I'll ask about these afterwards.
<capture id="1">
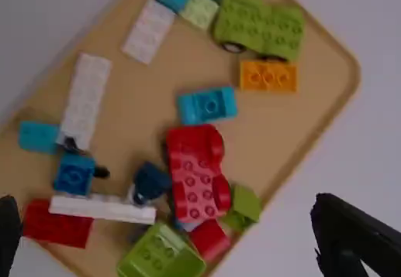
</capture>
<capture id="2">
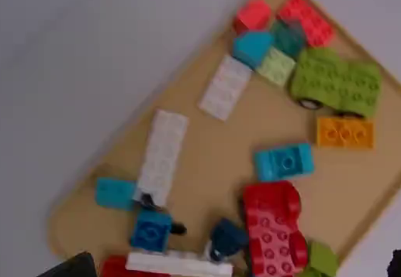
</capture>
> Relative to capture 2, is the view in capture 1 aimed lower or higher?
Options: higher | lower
lower
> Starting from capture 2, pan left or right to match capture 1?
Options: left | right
right
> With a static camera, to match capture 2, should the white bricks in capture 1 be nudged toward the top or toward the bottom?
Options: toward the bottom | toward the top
toward the bottom
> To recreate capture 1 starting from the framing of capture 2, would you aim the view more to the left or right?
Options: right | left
right
